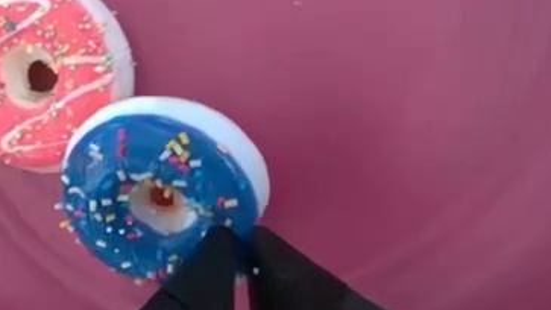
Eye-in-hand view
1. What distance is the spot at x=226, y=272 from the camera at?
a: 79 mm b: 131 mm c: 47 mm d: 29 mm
a
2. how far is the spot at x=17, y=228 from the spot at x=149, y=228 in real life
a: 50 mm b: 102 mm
a
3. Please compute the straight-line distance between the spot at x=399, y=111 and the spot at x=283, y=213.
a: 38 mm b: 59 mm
a
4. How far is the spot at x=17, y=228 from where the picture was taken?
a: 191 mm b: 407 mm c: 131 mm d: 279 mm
c
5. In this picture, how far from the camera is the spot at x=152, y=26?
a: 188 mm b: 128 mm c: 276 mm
b
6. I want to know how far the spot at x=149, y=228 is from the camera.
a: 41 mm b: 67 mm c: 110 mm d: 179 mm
c
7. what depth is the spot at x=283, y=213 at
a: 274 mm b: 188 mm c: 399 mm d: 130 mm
d
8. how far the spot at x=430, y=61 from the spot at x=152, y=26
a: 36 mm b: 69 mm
b
